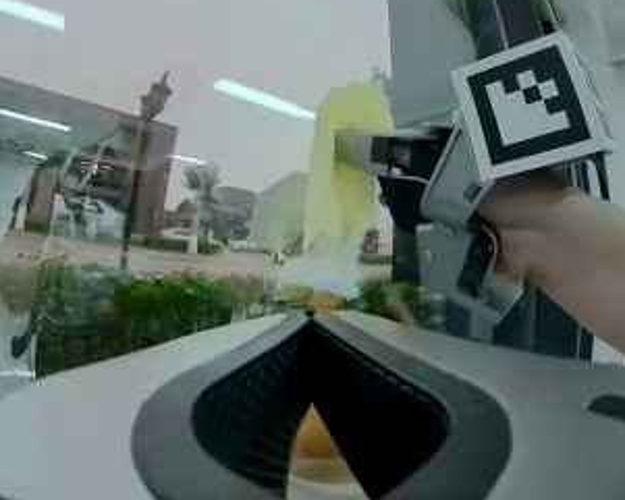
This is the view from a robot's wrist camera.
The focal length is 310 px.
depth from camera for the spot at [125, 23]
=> Around 37.9 cm.
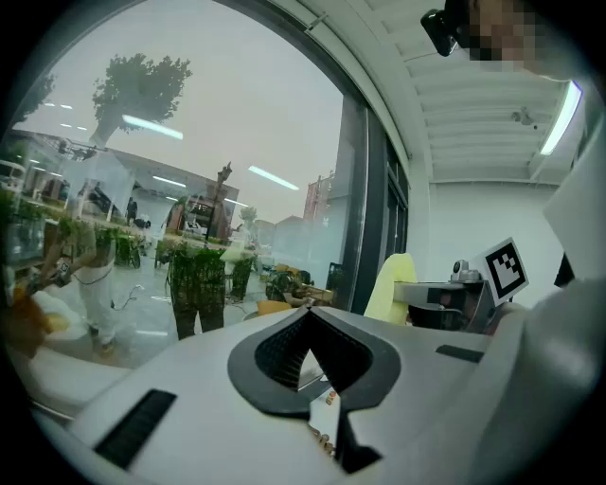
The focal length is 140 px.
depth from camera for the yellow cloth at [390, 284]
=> Around 16.9 cm.
